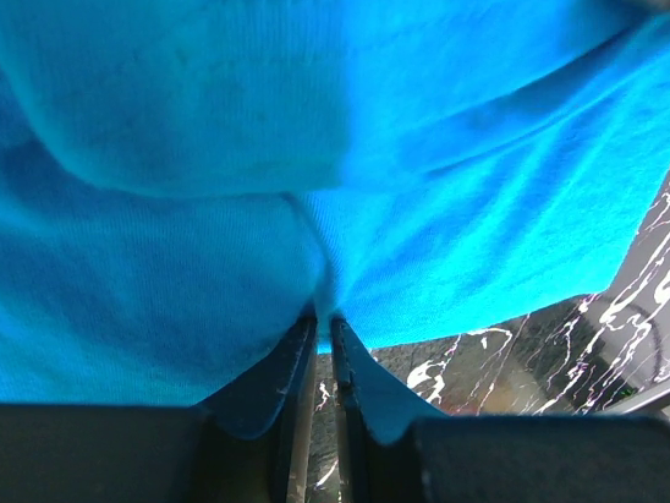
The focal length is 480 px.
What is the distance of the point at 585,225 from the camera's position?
0.488 ft

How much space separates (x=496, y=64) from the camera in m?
0.10

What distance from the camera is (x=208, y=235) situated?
3.78 inches

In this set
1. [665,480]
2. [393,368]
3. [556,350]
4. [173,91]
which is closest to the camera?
[665,480]

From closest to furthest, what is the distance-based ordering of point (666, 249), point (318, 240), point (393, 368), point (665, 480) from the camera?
point (665, 480) < point (318, 240) < point (393, 368) < point (666, 249)

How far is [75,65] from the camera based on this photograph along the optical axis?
0.220ft

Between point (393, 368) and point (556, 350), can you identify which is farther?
point (556, 350)

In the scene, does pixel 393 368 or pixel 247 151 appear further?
pixel 393 368

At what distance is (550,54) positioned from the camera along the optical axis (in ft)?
0.34

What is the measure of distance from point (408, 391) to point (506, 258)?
0.214ft

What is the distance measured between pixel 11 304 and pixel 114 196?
1.07 inches

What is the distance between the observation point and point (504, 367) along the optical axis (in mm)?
252

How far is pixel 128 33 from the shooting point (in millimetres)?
67

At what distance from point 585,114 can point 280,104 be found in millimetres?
82

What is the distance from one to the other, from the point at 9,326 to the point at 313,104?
69mm

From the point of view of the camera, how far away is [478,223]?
12.7 centimetres

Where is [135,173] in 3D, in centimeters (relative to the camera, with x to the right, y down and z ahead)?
(-3.4, -1.3, 8.0)

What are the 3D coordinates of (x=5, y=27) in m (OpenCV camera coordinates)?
(-0.042, -0.029, 0.061)

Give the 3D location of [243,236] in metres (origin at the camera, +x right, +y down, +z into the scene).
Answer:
(-0.019, -0.003, 0.100)

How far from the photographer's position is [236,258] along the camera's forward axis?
0.335 feet

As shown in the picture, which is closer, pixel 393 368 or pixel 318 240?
pixel 318 240

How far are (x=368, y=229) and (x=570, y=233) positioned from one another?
7.3 centimetres

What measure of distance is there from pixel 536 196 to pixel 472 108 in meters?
0.04
